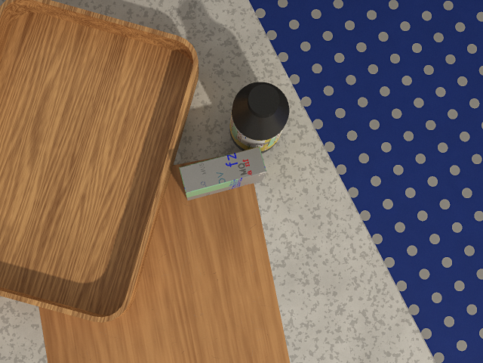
Question: Tell me how far it is between the box at (223, 173) and the bottle at (258, 116). [mm] Tell me briefly.
Answer: ~80mm

Question: Tell me how far it is between pixel (16, 102) and pixel (268, 73). [mm] Tell me briefly.
Answer: 286mm or so.

Question: What's the depth to pixel (378, 29)? [mm] Tell me briefly.
Answer: Estimated at 1542mm.

Question: Pixel (59, 200) is how far from the camera? [mm] Tell me briefly.
Answer: About 810mm.

